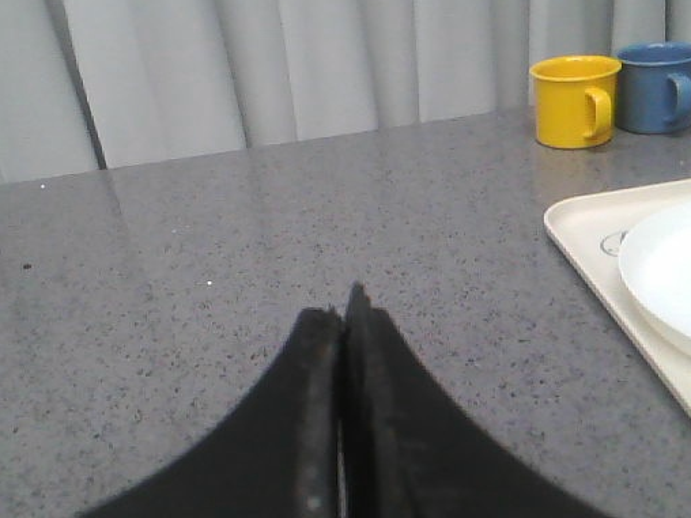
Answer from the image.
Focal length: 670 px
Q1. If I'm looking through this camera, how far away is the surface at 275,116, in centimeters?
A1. I'd estimate 71.1 cm.

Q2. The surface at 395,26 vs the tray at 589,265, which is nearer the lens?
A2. It looks like the tray at 589,265 is nearer.

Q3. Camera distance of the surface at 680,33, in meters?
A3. About 0.701 m.

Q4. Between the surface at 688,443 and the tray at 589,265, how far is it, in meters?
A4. That's roughly 0.144 m.

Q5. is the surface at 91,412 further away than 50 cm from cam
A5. no

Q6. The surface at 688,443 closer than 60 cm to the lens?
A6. yes

